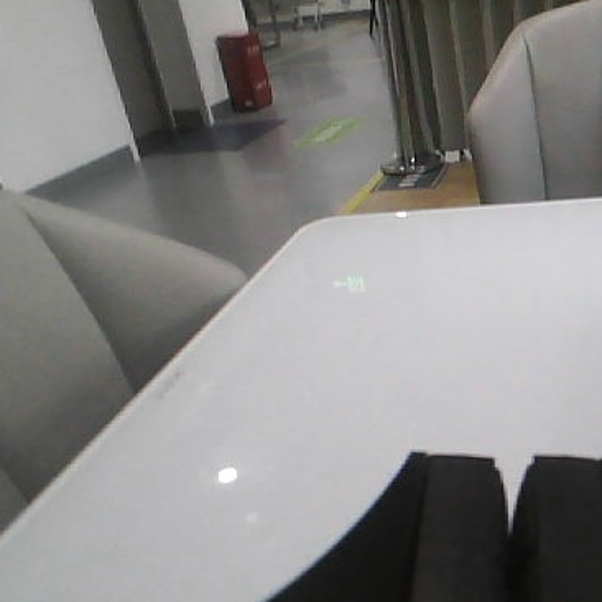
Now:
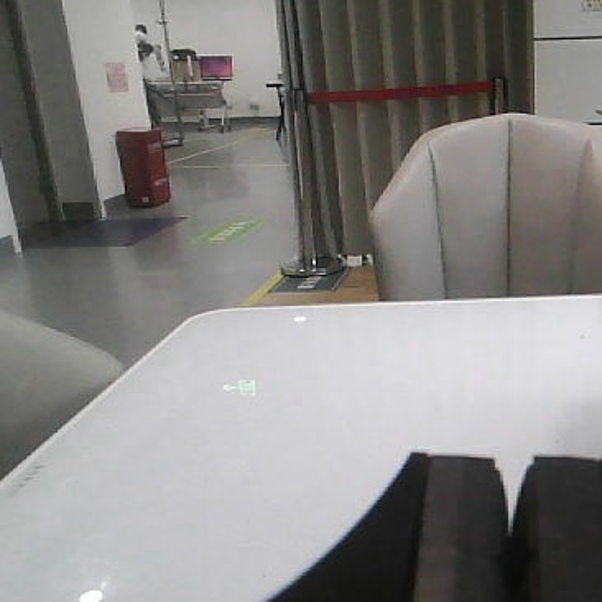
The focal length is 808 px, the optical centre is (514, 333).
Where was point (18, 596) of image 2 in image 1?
[174, 493]
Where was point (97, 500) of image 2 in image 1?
[234, 406]
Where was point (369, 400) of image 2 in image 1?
[476, 306]
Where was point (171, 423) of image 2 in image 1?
[294, 331]
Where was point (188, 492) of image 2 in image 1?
[314, 398]
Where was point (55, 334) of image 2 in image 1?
[181, 248]
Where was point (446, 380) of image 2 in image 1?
[551, 285]
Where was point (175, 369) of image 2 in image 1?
[292, 278]
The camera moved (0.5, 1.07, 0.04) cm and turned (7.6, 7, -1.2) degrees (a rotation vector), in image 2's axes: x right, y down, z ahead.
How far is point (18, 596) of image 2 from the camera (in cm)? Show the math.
Match in image 1: (174, 493)
Lens distortion: too large to triangulate
Depth by eye ~ 44.2 cm
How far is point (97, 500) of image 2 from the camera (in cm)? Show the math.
Match in image 1: (234, 406)
Lens distortion: small
Without the rotation = (234, 406) rotated by (-7.6, -7, 1.2) degrees = (108, 516)
Shift in y = 516 - 500 = 16 px
Pixels from centre = 516 - 333 = 183 px
Depth = (focal length * move down - pixels from centre * move ahead) / shift = (808 * 1.07 - 183 * 0.04) / 16 = (864.56 - 7.32) / 16 = 857.24 / 16 = 53.6 cm
